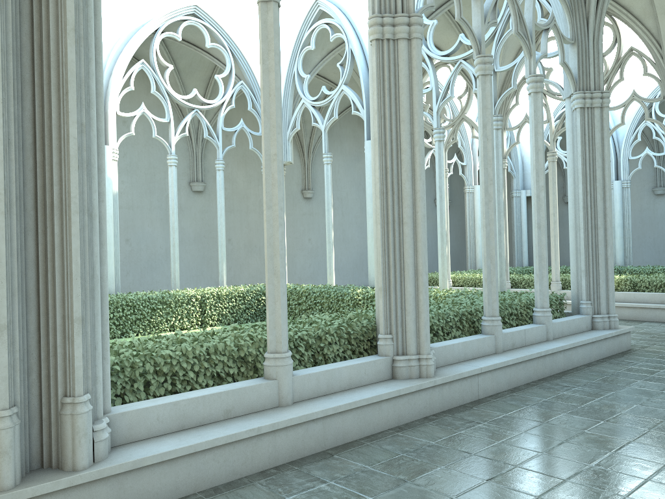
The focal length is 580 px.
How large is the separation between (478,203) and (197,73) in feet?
35.9

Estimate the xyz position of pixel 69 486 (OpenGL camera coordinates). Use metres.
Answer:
(-1.56, -1.41, -3.41)

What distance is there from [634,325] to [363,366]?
8.74m

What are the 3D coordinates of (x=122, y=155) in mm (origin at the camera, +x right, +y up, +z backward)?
(-6188, 2764, -16962)

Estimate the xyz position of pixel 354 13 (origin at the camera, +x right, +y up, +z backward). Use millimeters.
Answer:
(526, 5546, -13531)

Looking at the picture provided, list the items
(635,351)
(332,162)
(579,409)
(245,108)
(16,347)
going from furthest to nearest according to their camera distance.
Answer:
(332,162) → (245,108) → (635,351) → (579,409) → (16,347)

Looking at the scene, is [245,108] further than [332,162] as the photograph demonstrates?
No

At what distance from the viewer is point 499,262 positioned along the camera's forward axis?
10.4m

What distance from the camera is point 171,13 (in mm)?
13468

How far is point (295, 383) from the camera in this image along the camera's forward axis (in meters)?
5.00

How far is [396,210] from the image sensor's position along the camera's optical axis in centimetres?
589

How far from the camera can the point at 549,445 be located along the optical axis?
4.78 meters

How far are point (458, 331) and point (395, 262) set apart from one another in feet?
6.30

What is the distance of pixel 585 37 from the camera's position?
906 centimetres

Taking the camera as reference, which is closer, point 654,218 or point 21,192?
point 21,192

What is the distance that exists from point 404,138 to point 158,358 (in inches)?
126

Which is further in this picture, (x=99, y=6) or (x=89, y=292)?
(x=99, y=6)

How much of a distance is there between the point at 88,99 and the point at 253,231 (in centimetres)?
1624

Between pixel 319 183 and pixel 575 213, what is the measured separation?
13.7 meters

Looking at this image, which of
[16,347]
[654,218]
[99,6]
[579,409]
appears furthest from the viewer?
[654,218]

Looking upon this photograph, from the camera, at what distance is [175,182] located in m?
13.5

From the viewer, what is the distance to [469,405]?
240 inches

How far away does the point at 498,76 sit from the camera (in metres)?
15.0
